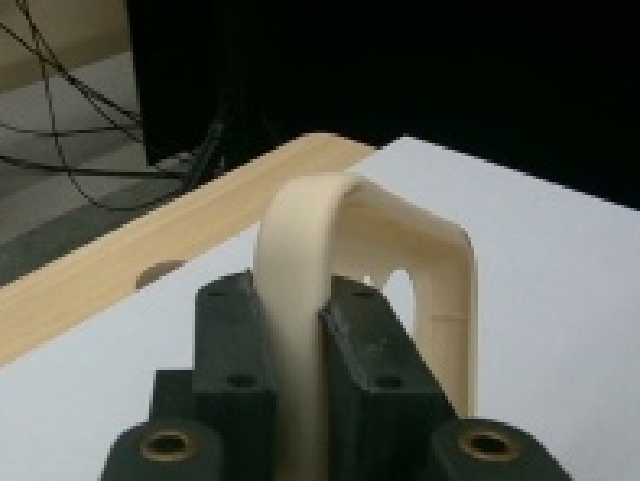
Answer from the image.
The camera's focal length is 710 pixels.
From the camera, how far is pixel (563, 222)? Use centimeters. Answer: 49.5 cm, roughly.
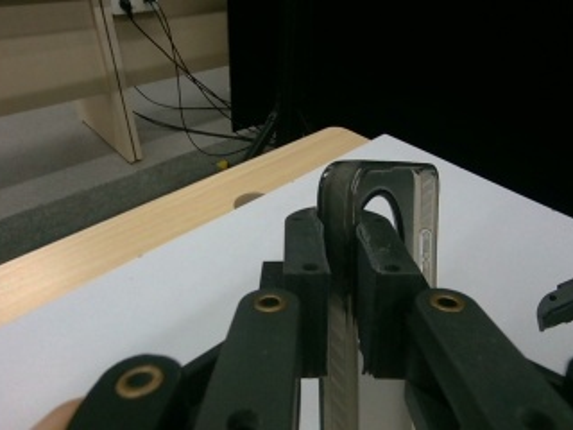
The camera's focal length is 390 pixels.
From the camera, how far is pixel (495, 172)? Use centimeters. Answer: 97.9 cm, roughly.
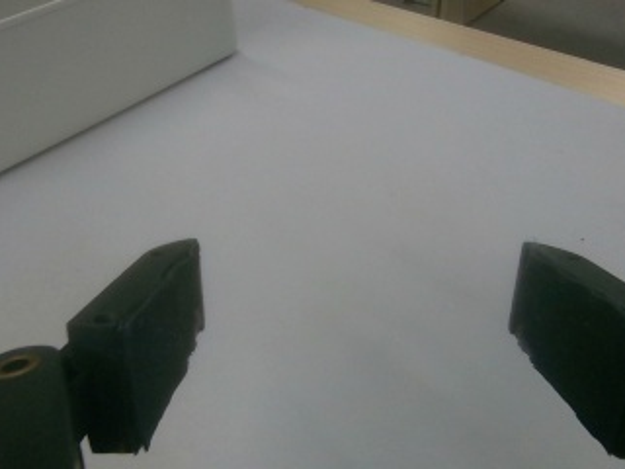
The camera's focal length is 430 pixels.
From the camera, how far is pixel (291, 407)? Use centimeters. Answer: 19.4 cm, roughly.
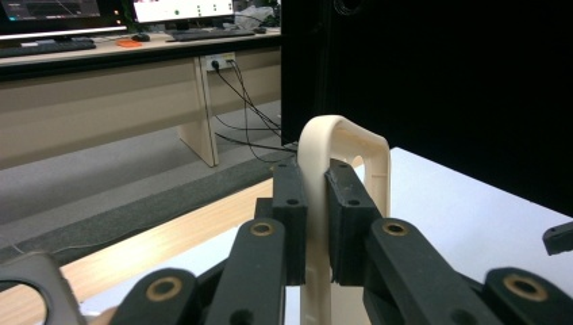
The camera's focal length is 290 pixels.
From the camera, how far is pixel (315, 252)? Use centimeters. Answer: 9.6 cm, roughly.
